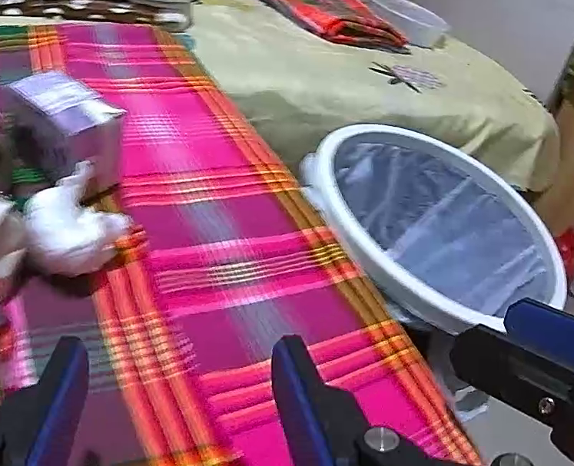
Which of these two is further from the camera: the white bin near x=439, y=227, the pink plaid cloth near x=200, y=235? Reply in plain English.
The white bin sits farther back.
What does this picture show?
A dark gripper is over a table with a bright plaid cloth, with a small box and a crumpled white item on the left and a lined round bin on the right.
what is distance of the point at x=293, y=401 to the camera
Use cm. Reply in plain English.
Close to 10 cm.
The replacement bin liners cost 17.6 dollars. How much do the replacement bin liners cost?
17.6 dollars
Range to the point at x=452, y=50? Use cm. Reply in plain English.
About 117 cm.
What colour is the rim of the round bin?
White
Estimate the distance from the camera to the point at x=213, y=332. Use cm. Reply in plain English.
Looks like 21 cm.
